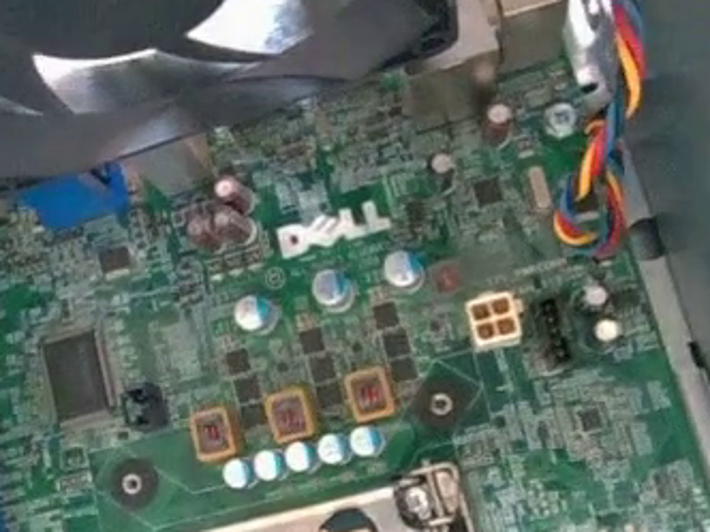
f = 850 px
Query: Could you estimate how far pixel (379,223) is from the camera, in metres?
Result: Close to 0.203 metres.
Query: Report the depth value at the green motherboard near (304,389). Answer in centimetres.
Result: About 19.1 centimetres from the camera.
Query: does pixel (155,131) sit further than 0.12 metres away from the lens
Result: Yes.
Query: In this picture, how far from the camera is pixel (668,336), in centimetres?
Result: Close to 19.8 centimetres.
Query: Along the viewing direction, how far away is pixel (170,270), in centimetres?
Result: About 20.7 centimetres from the camera.
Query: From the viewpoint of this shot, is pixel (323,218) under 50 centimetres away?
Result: Yes.
